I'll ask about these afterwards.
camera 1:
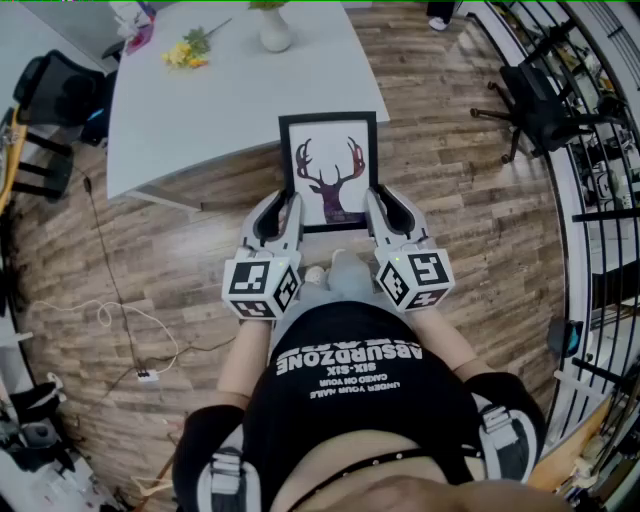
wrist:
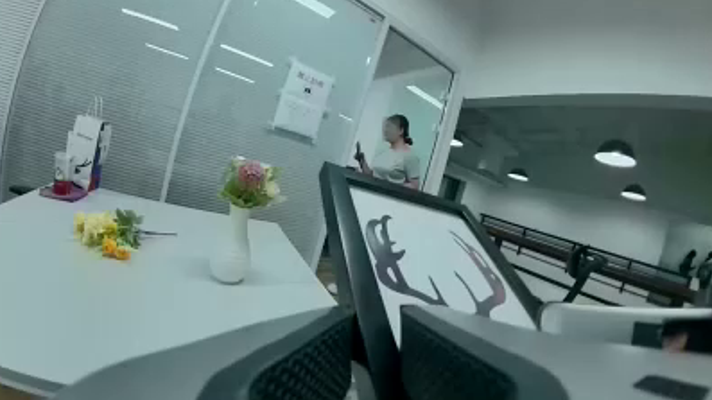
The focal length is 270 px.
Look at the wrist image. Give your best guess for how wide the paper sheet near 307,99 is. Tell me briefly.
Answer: 0.4 m
